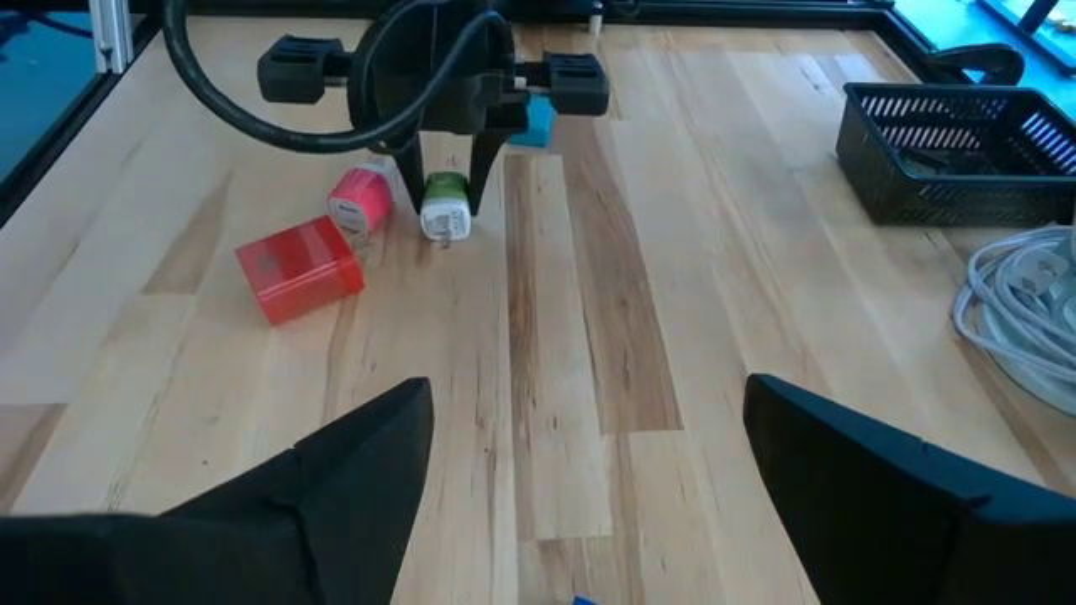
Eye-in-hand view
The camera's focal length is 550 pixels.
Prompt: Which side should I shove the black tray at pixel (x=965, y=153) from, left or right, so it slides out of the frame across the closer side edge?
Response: left

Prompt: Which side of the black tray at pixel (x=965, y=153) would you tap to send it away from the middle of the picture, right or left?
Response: left

